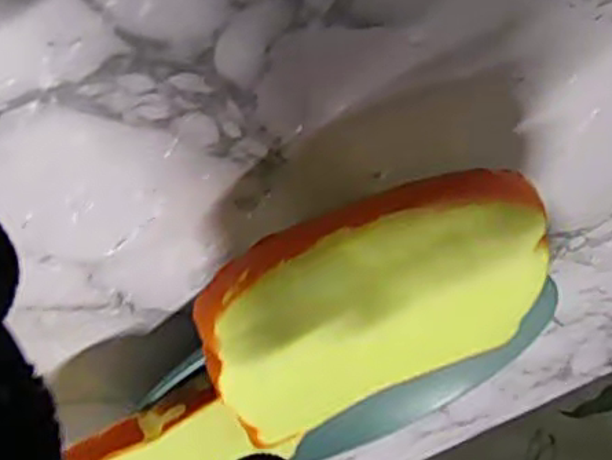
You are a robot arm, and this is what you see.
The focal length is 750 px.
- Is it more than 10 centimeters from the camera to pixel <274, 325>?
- yes
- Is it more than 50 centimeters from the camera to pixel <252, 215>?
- no
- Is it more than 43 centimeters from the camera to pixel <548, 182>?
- no
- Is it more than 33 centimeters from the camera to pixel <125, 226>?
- no
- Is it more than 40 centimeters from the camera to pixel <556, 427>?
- yes
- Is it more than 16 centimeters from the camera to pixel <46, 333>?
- yes
